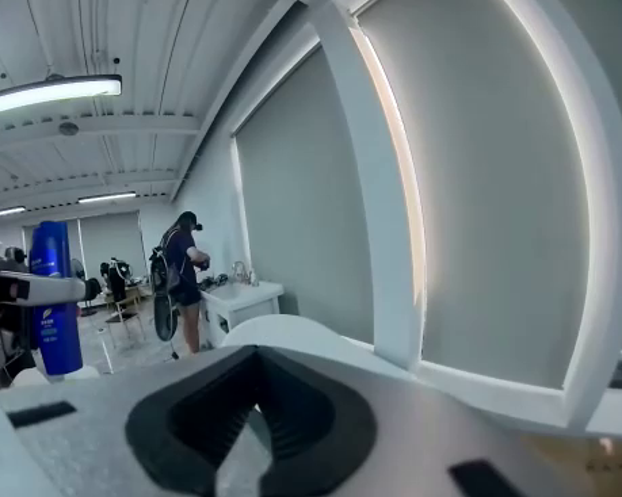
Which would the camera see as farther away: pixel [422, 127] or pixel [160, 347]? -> Pixel [160, 347].
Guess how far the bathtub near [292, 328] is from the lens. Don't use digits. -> One hundred thirty-seven centimetres.
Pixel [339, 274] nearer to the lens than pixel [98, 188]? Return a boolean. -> True
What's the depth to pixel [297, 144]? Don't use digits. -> One hundred forty-nine centimetres.
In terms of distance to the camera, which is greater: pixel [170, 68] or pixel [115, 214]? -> Pixel [115, 214].
